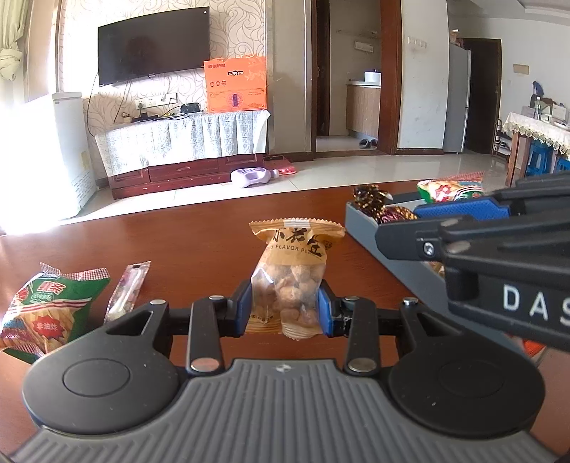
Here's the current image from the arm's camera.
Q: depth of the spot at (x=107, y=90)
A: Close to 1802 millimetres.
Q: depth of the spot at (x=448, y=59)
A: Close to 2510 millimetres.
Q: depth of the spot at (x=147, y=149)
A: Close to 1775 millimetres.
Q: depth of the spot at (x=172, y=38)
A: Close to 1717 millimetres.
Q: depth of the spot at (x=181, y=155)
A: Close to 1876 millimetres.
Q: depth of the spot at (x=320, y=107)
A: Close to 3818 millimetres.
